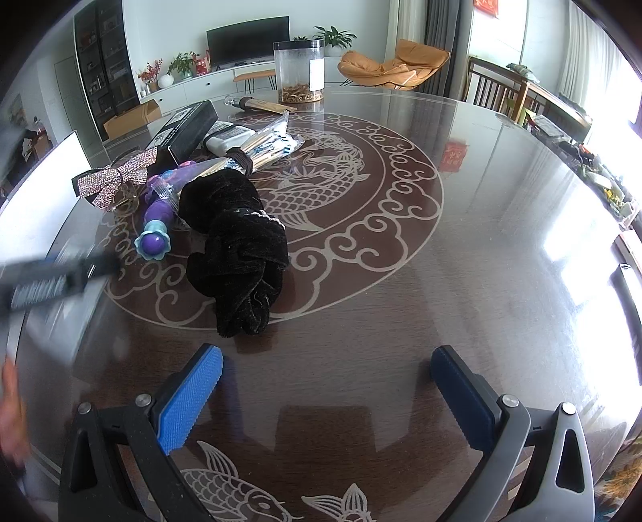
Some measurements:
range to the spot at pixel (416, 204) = 18 cm
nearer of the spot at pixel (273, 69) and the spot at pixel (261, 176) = the spot at pixel (261, 176)
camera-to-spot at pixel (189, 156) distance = 21 cm
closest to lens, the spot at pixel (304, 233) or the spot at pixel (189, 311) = the spot at pixel (189, 311)
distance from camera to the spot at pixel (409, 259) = 14 cm
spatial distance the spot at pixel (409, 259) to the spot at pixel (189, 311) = 13 cm
